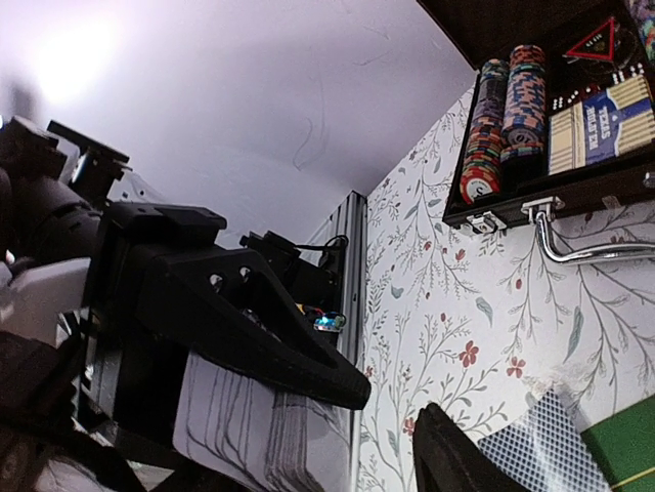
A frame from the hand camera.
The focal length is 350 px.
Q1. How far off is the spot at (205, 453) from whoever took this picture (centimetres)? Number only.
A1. 6.6

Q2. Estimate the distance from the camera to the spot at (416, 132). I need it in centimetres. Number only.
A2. 55.2

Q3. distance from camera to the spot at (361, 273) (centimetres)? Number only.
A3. 46.8

